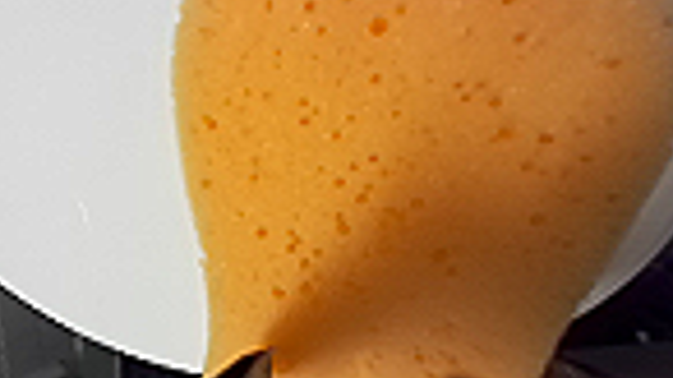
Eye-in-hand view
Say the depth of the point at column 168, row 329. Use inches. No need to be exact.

~9 in

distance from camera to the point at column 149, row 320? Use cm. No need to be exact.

~24 cm

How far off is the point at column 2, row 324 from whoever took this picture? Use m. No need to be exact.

~0.70 m

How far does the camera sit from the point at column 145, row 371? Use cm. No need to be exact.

~99 cm

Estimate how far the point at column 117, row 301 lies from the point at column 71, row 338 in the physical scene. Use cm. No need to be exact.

~78 cm

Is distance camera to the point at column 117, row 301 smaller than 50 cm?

yep

